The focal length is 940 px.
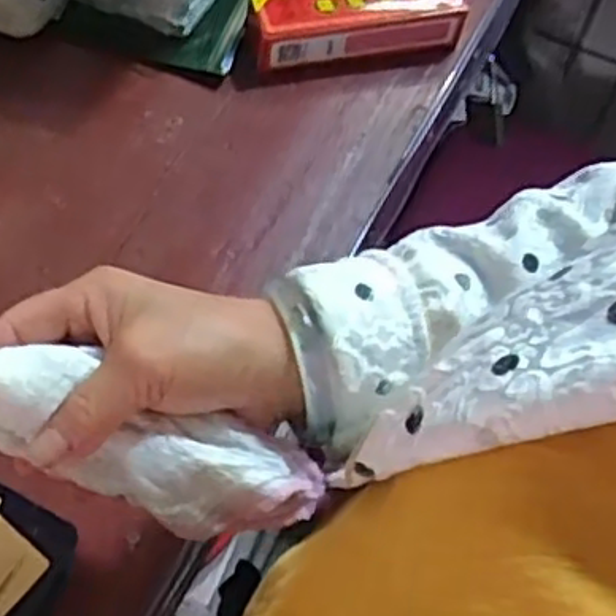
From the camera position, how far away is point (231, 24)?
0.574 metres

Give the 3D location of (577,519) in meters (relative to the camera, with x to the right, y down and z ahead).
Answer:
(0.060, 0.048, 0.226)

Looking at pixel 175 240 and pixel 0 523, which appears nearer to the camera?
pixel 0 523

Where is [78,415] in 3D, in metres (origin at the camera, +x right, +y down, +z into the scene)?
(-0.082, 0.038, 0.330)

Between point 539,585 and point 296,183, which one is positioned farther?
point 296,183

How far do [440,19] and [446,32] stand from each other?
1.2cm

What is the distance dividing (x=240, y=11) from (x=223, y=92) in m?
0.053

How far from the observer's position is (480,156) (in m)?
1.004

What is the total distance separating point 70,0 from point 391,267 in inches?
12.29

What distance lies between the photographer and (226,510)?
0.351 meters

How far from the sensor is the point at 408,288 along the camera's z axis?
1.198 feet

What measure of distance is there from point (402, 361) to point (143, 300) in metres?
0.100

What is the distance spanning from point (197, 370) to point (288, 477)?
5.5 cm

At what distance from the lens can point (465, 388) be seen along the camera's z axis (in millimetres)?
254

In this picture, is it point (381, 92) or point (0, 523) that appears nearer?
point (0, 523)

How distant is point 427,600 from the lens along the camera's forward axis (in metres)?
0.249

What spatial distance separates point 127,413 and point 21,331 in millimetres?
53

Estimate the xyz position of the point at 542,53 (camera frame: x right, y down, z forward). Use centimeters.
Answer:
(23.5, -25.8, 96.1)

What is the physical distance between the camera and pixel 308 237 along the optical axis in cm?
53.1

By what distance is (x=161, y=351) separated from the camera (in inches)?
13.03

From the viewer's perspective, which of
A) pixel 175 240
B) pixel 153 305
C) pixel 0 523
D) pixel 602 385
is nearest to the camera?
pixel 602 385

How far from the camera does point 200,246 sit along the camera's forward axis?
0.521 meters

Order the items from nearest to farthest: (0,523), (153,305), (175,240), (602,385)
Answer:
(602,385)
(153,305)
(0,523)
(175,240)
